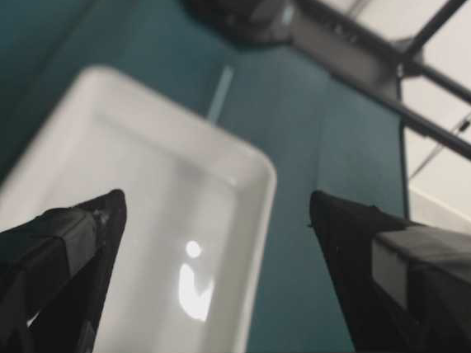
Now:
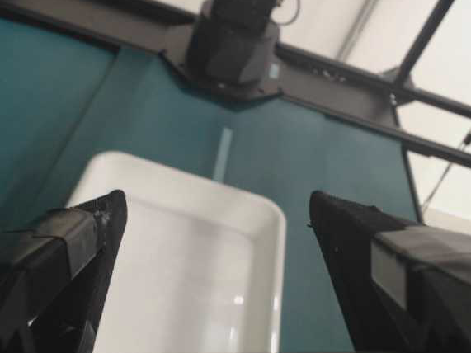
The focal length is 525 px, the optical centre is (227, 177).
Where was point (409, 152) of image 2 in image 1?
[406, 129]
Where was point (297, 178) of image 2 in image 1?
[292, 135]
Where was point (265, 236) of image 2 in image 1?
[251, 191]
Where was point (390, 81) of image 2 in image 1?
[401, 51]
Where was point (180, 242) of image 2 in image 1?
[161, 183]
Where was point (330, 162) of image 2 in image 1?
[327, 124]
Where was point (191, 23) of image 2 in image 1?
out of view
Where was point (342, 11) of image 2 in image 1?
out of view
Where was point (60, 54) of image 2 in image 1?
out of view
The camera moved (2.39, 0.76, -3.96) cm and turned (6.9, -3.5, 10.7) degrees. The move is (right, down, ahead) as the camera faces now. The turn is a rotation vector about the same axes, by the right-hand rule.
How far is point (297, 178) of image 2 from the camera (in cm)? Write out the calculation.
Match in image 1: (292, 135)
Lens distortion: small
Corrected for the turn = (292, 135) rotated by (-6.9, 3.5, -10.7) degrees = (321, 183)
Shift in x = 321 - 297 = 24 px
Pixels from centre = 321 - 227 = 94 px
Depth = (focal length · move right - pixels from centre · move ahead) / shift = (525 · 2.39 - 94 · (-3.96)) / 24 = (1254.75 - (-372.24)) / 24 = 1626.99 / 24 = 67.8 cm
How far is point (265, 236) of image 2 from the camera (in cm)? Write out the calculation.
Match in image 1: (251, 191)
Lens distortion: small
Corrected for the turn = (251, 191) rotated by (-6.9, 3.5, -10.7) degrees = (292, 247)
Shift in x = 292 - 265 = 27 px
Pixels from centre = 292 - 227 = 65 px
Depth = (focal length · move right - pixels from centre · move ahead) / shift = (525 · 2.39 - 65 · (-3.96)) / 27 = (1254.75 - (-257.4)) / 27 = 1512.15 / 27 = 56.0 cm
